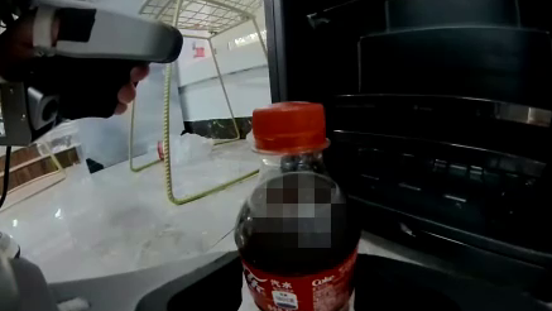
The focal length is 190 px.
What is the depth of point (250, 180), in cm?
39.8
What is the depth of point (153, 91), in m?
0.755
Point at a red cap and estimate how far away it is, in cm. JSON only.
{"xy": [284, 128], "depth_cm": 7.2}
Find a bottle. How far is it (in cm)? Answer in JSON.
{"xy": [296, 229], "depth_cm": 7.2}
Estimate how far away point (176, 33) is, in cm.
9.3
